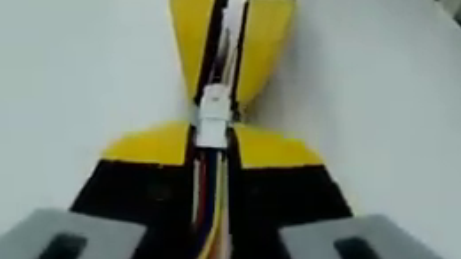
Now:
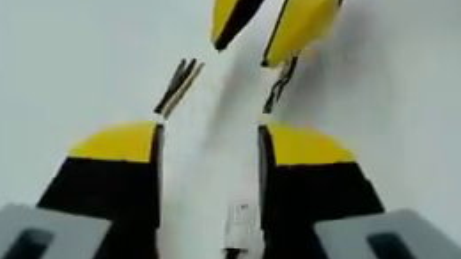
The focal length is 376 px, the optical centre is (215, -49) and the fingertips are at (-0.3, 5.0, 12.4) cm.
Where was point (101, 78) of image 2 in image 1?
[59, 97]
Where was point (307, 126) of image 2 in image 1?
[274, 128]
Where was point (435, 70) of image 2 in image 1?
[393, 63]
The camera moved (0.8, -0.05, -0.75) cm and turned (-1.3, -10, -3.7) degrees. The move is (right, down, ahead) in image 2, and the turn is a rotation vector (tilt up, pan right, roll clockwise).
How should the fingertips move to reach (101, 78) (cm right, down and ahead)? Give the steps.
Match in image 1: (59, 97)
Lens distortion: too large to triangulate
Depth by eye ≈ 23.0 cm
Right of the camera ≈ -7.5 cm
Down from the camera ≈ 8.4 cm
Offset = (right, down, depth) − fingertips = (-7.5, 8.4, 23.0) − (-0.3, 5.0, 12.4) = (-7.2, 3.4, 10.6) cm
Between the fingers? no
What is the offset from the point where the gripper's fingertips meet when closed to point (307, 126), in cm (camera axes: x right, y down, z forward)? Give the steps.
Match in image 1: (274, 128)
Lens distortion: too large to triangulate
Depth by eye ≈ 18.9 cm
Right of the camera ≈ 5.1 cm
Down from the camera ≈ 9.8 cm
Offset = (right, down, depth) − fingertips = (5.1, 9.8, 18.9) − (-0.3, 5.0, 12.4) = (5.4, 4.8, 6.5) cm
Between the fingers? no
